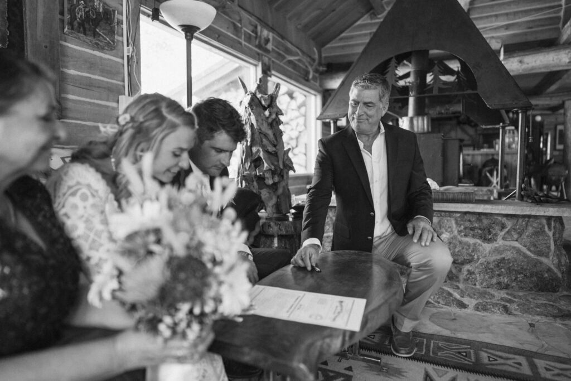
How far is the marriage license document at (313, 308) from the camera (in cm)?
117.2
